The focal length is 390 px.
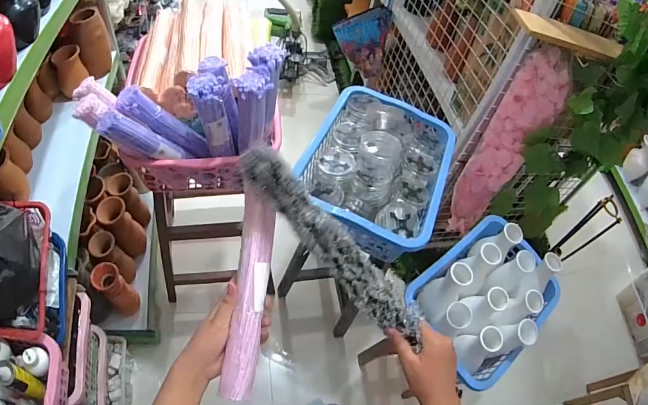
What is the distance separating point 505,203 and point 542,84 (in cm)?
63.4

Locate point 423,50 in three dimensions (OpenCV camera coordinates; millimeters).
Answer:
(382, -564, 1364)

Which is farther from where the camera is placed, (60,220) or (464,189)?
(464,189)

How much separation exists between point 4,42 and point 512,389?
82.89 inches

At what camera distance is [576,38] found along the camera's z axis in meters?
0.695

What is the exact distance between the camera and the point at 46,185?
2.837 feet

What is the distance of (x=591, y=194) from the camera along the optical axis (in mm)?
2192

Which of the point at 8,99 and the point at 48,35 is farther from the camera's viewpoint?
the point at 48,35

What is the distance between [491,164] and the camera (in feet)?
3.222

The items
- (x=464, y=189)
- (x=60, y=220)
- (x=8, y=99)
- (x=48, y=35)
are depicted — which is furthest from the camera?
(x=464, y=189)

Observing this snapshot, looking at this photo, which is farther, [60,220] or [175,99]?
[60,220]

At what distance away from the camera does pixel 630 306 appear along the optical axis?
5.309 ft

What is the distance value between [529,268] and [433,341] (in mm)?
552

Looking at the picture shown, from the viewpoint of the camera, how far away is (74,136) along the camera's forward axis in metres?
0.954

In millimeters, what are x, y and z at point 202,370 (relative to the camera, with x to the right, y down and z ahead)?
(-141, 202, 424)

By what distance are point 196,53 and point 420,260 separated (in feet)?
4.265

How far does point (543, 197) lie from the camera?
148.3 centimetres

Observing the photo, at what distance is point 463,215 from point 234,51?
79.0 cm

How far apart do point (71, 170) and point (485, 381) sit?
1175 mm

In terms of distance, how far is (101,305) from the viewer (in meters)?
1.145

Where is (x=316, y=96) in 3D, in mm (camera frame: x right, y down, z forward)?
(-38, -615, 2221)

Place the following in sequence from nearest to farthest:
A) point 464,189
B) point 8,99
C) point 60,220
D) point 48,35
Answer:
point 8,99 < point 48,35 < point 60,220 < point 464,189

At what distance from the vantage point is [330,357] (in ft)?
4.531
